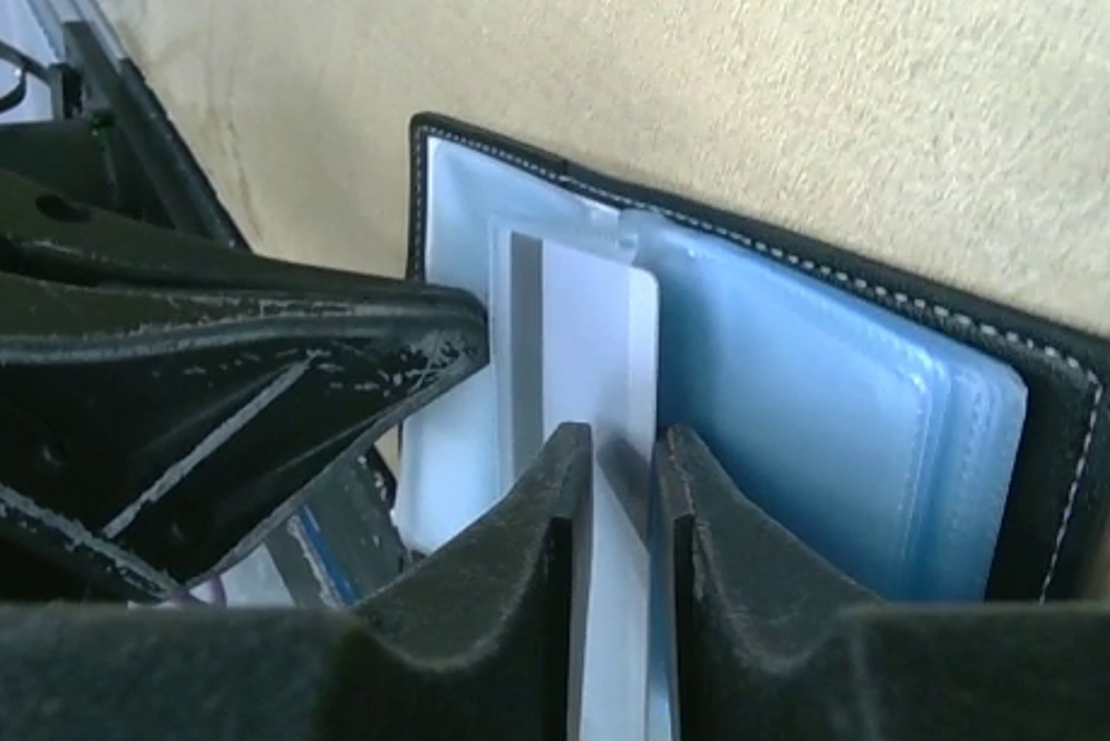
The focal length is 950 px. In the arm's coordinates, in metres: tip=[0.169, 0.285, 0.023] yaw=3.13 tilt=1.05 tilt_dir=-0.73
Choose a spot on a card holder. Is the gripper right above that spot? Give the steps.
Card holder: at (1079, 375)
Spot straight below the gripper: (636, 435)
Error right in the image ≈ 0.064 m
Error up in the image ≈ 0.025 m
Image right, in the arm's axes = (cos(yaw), sin(yaw)) = (cos(3.13), sin(3.13)) = (-1.000, 0.012)
Image up, in the arm's axes = (-sin(yaw), cos(yaw)) = (-0.012, -1.000)
Move = error right × image right + error up × image up = 0.064 × (-1.000, 0.012) + 0.025 × (-0.012, -1.000) = (-0.064, -0.024) m
New position = tip + move = (0.169, 0.285) + (-0.064, -0.024) = (0.105, 0.261) m
Distance to move = √((-0.064)² + (-0.024)²) = 0.068 m
Lined up (within 0.02 m)? 0.068 ≥ 0.02, so no
